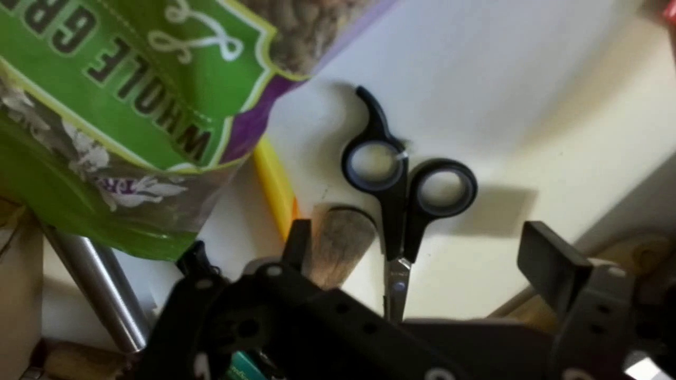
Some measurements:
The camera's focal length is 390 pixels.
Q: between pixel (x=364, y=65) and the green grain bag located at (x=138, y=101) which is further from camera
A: pixel (x=364, y=65)
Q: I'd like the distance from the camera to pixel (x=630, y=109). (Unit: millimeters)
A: 146 mm
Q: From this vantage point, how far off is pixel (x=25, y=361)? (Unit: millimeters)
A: 261 mm
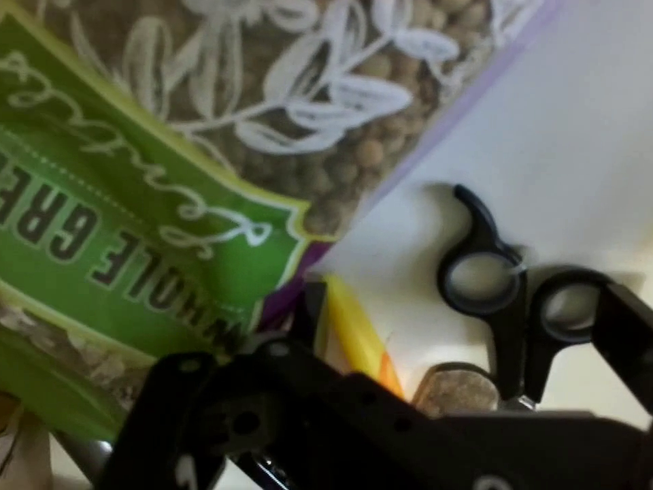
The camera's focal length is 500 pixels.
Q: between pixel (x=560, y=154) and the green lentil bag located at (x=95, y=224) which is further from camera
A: pixel (x=560, y=154)
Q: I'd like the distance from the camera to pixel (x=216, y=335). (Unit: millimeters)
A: 125 mm
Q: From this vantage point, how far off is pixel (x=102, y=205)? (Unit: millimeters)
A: 117 mm
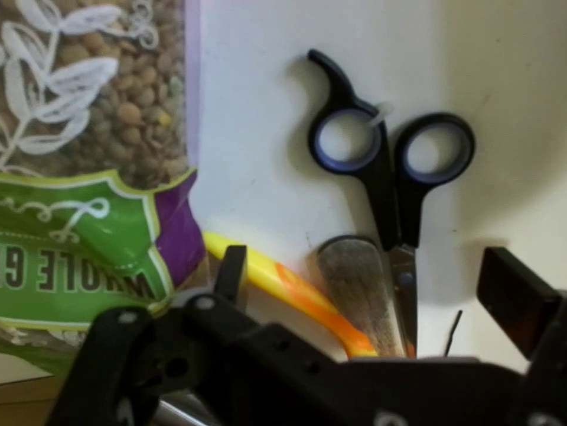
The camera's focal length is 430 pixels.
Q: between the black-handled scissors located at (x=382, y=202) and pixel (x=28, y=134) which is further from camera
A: the black-handled scissors located at (x=382, y=202)
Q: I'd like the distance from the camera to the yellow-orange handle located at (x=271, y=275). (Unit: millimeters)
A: 176 mm
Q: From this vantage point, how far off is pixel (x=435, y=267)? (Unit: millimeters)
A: 192 mm
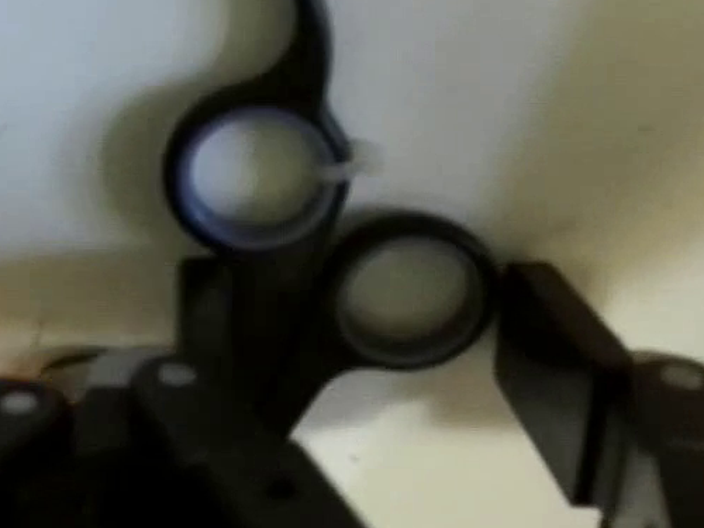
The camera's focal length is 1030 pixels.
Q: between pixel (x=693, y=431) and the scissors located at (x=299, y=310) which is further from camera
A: the scissors located at (x=299, y=310)
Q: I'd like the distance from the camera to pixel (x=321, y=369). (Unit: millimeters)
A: 174 mm
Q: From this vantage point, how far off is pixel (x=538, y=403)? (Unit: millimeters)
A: 158 mm
